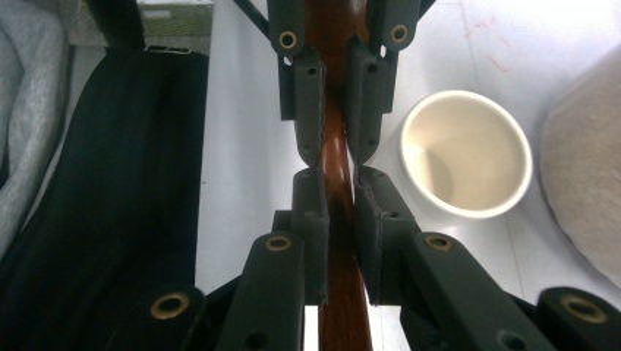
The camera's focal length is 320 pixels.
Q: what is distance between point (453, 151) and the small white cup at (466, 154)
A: ~1.0cm
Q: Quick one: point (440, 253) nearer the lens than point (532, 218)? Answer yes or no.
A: yes
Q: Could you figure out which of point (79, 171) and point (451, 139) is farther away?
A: point (79, 171)
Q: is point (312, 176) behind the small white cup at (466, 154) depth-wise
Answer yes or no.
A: no
